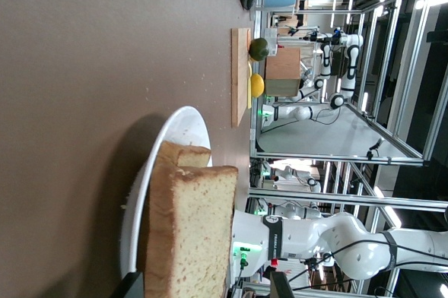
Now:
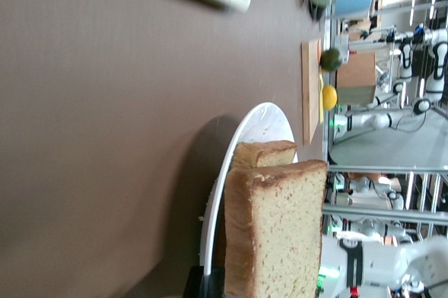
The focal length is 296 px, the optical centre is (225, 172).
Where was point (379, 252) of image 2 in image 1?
[295, 226]
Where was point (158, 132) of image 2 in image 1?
[87, 87]
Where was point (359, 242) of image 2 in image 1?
[279, 218]
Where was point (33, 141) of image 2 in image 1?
out of view
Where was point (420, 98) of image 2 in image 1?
[336, 94]
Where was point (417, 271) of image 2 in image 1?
[326, 242]
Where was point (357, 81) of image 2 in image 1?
[284, 74]
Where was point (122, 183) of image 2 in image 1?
[50, 129]
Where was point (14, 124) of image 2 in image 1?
out of view
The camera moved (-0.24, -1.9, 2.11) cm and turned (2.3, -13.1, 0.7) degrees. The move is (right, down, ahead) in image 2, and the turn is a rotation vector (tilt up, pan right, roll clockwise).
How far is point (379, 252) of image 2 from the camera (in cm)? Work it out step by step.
Same point in image 1: (295, 226)
Lens distortion: small
With the camera's turn undone = (295, 226) rotated by (-2.3, 13.1, -0.7) degrees = (374, 242)
Shift in y = 242 - 252 = -10 px
Pixels from centre = 242 - 172 = 70 px
Depth = (focal length * move down - pixels from centre * move ahead) / shift = (296 * (-1.9) - 70 * 2.11) / (-10) = (-562.4 - 147.7) / (-10) = -710.1 / (-10) = 71.0 cm
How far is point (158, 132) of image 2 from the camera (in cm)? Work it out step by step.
Same point in image 1: (87, 87)
Lens distortion: small
With the camera's turn undone = (87, 87) rotated by (-2.3, 13.1, -0.7) degrees = (163, 107)
Shift in y = 107 - 132 = -25 px
Pixels from centre = 107 - 172 = -65 px
Depth = (focal length * move down - pixels from centre * move ahead) / shift = (296 * (-1.9) - (-65) * 2.11) / (-25) = (-562.4 - (-137.15)) / (-25) = -425.25 / (-25) = 17.0 cm
